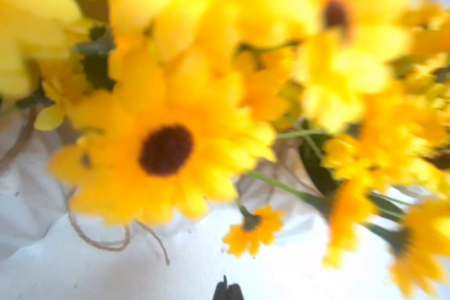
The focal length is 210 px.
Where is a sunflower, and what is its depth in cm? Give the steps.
Position in the image: (258, 228)
Edge pixels: (239, 257), (266, 206)
Size in the image = √((266 - 239)² + (257 - 206)²) = 58 px
Physical size ≈ 2.9 cm
Depth = focal length × physical size / size in the image = 210 × 2.9 / 58 = 10.5 cm
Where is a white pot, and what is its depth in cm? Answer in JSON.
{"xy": [4, 217], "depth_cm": 9.6}
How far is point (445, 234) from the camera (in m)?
0.068
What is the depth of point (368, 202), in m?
0.072
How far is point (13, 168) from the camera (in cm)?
8.9
